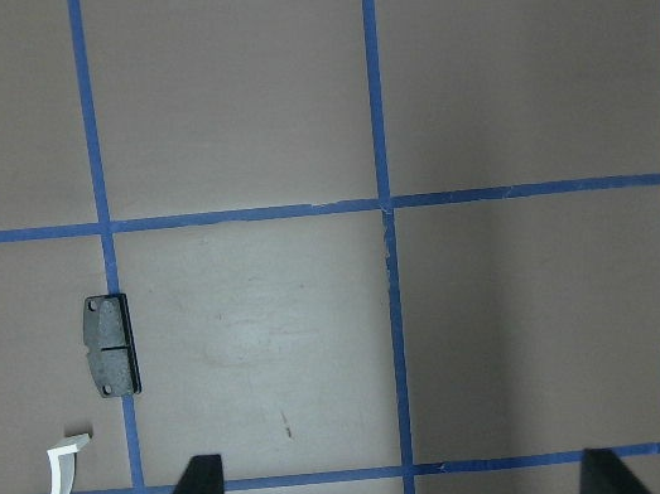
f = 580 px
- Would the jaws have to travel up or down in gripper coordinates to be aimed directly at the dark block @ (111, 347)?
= down
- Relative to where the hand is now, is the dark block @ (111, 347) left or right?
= left
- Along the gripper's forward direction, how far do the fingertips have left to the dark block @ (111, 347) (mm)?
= 337
